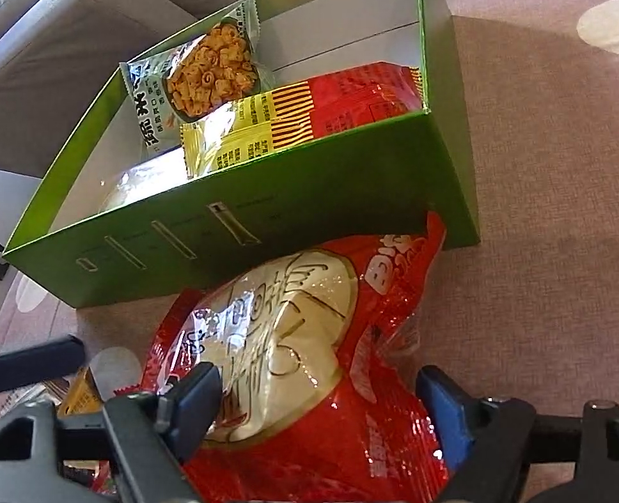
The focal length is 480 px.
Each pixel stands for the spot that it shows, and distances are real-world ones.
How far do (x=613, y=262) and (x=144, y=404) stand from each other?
157 millimetres

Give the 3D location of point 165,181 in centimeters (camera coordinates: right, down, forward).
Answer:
(-8.9, -4.4, 28.3)

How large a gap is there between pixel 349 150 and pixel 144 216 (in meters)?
0.10

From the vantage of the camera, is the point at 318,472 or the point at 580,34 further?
the point at 580,34

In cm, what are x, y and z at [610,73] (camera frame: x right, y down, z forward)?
(15.1, -9.1, 19.3)

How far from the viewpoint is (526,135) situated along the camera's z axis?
200 millimetres

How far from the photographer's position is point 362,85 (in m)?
0.23

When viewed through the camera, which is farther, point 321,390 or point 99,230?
point 99,230

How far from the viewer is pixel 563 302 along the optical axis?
149mm

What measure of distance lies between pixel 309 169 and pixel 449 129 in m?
0.05

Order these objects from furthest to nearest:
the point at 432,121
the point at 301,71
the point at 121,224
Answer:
the point at 301,71 > the point at 121,224 > the point at 432,121

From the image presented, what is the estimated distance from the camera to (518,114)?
20.9 centimetres

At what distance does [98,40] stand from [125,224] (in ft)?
1.42

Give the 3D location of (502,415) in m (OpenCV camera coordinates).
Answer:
(0.038, 0.032, 0.084)

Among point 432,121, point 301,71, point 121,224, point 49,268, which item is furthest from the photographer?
point 301,71

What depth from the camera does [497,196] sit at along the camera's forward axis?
0.19m

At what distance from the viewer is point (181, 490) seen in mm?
61

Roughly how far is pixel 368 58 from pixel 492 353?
0.23m

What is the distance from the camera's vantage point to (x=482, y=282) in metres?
0.17

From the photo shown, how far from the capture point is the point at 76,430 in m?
0.08

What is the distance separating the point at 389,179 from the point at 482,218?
0.05 metres

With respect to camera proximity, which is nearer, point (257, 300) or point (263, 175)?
point (257, 300)

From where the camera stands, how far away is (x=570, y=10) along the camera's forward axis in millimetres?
234
